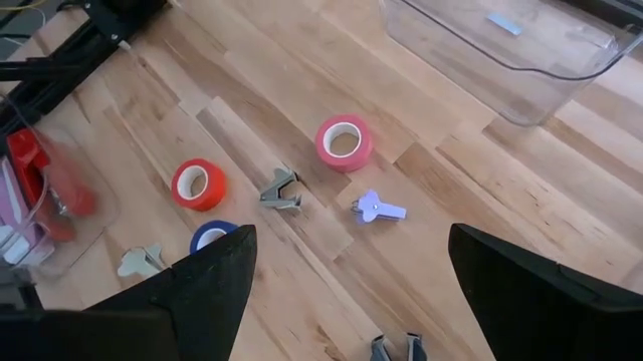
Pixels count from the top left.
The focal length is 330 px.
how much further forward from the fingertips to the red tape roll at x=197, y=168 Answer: I'd say 11.4 inches.
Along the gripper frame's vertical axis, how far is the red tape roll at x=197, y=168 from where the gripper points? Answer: You'd move 2.9 inches down.
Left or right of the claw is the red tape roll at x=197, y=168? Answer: The red tape roll at x=197, y=168? left.
